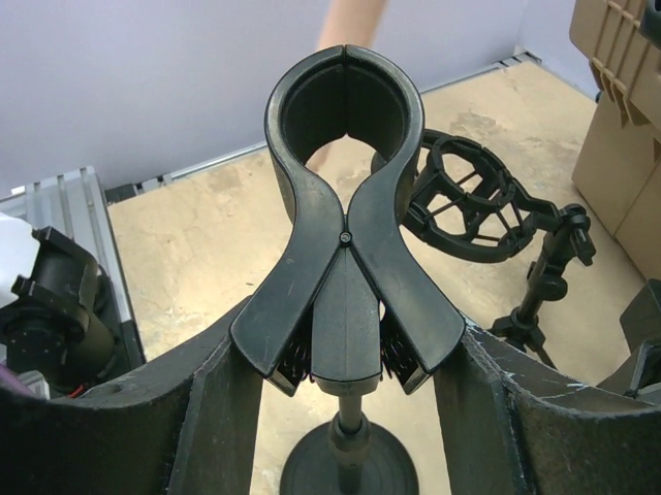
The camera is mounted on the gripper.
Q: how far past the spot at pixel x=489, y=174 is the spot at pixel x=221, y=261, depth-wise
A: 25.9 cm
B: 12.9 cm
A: A
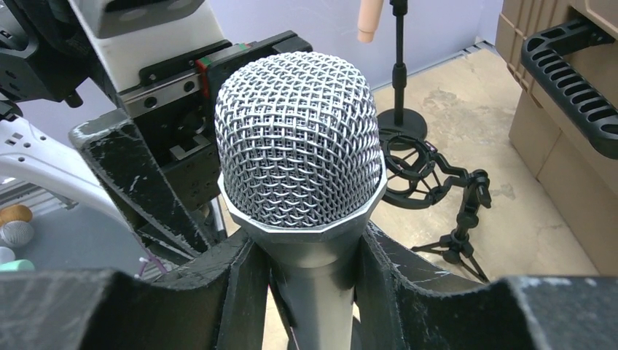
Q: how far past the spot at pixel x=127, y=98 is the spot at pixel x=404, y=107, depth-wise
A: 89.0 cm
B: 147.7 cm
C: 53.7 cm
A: C
